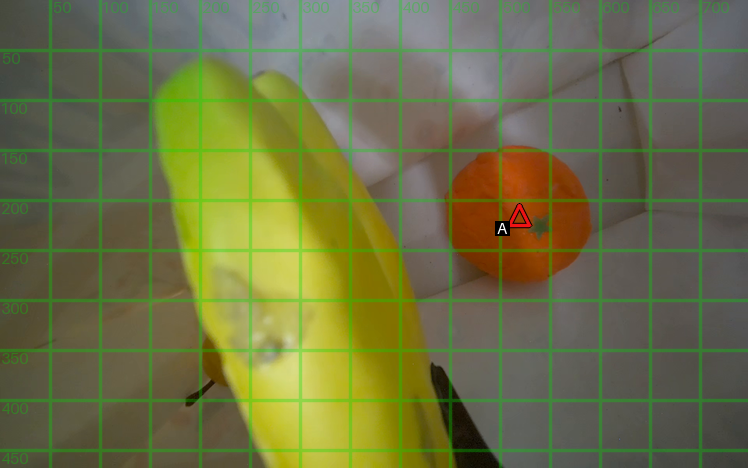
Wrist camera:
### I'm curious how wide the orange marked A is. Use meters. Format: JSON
{"answer_m": 0.073}

